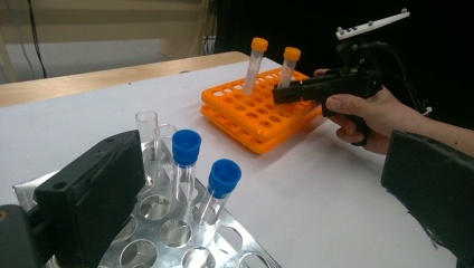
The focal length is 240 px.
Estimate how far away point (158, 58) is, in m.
2.14
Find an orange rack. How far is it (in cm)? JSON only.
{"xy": [261, 123], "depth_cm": 32.1}
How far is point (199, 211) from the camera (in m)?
0.16
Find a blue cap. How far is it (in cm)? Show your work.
Location: (187, 137)
Opposite edges: (186, 130), (186, 164)
Apparent span = 164 - 130 = 34 px
Real span ≈ 2.0 cm
Distance = focal length · real span / apparent span = 240 · 2.0 / 34 = 14.1 cm
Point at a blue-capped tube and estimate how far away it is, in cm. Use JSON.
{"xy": [226, 173], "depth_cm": 13.3}
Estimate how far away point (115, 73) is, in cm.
48.3
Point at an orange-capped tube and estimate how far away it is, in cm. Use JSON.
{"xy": [258, 46], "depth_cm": 32.3}
